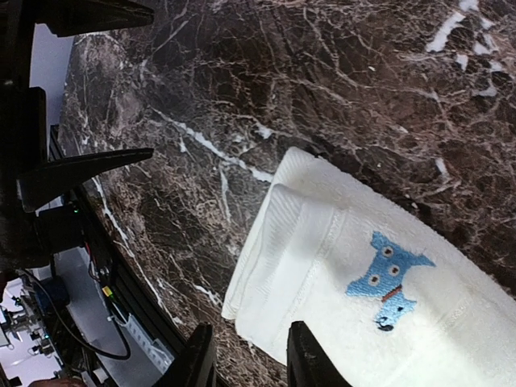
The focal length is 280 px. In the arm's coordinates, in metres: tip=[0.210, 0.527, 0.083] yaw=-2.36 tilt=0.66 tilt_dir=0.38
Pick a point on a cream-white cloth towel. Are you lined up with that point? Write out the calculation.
Cream-white cloth towel: pixel (401, 312)
Going straight down, the gripper lands at: (301, 288)
Offset right in the picture ≈ 0.049 m
Offset up in the picture ≈ -0.003 m
Picture right, in the arm's axes = (cos(yaw), sin(yaw)) = (cos(-2.36), sin(-2.36)) = (-0.710, -0.704)
Picture up, in the arm's axes = (-sin(yaw), cos(yaw)) = (0.704, -0.710)
Move = offset right · picture right + offset up · picture up = 0.049 · (-0.710, -0.704) + (-0.003) · (0.704, -0.710) = (-0.037, -0.032) m
Target = tip + move = (0.210, 0.527) + (-0.037, -0.032) = (0.173, 0.495) m
Length of the move = √((-0.037)² + (-0.032)²) = 0.049 m
Lined up (within 0.02 m)? 0.049 ≥ 0.02, so no
